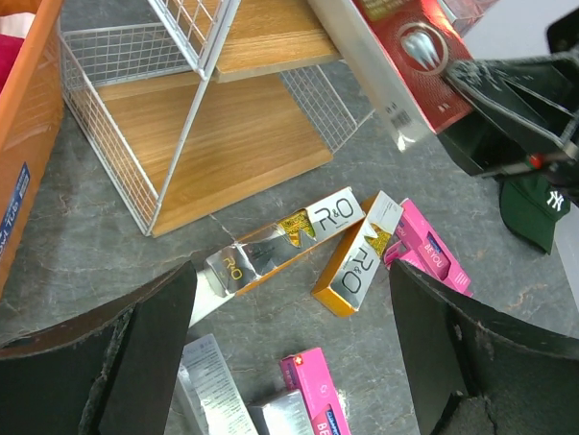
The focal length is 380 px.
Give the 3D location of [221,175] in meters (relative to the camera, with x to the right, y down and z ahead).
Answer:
(-0.083, -0.051, 0.460)

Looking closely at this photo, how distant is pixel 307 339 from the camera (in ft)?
1.436

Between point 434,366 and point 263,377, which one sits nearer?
point 434,366

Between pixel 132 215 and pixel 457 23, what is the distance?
34.9 centimetres

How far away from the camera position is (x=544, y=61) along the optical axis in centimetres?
23.4

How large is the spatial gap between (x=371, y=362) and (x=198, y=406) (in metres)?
0.230

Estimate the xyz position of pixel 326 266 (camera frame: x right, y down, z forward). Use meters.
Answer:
(0.049, 0.064, 0.488)

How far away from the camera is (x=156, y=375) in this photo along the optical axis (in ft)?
0.349

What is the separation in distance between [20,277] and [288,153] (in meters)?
0.337

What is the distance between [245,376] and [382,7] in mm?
350

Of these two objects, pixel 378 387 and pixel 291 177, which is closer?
pixel 378 387

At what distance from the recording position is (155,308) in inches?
4.20

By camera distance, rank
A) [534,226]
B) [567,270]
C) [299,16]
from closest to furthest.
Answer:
[299,16] < [534,226] < [567,270]

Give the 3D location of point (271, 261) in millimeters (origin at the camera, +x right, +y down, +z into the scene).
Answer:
(-20, 49, 413)

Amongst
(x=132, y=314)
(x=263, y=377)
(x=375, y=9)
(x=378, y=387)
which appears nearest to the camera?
(x=132, y=314)

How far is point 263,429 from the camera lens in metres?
0.348

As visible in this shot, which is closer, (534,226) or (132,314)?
(132,314)

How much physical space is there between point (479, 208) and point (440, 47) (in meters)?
0.557

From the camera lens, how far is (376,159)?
628 millimetres

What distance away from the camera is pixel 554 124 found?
0.755 feet

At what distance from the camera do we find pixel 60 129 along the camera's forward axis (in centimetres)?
40.7

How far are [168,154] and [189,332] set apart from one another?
0.203 meters

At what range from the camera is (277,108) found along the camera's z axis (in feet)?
1.804
